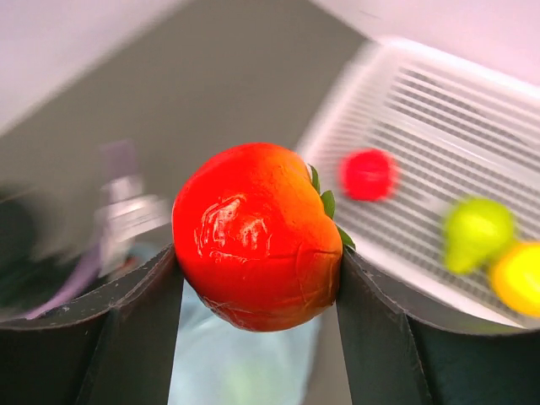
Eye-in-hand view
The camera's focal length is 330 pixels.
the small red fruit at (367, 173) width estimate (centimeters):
7
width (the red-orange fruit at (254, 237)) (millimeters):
57
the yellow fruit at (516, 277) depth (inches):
13
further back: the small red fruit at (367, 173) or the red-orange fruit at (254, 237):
small red fruit
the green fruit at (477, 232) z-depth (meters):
0.36
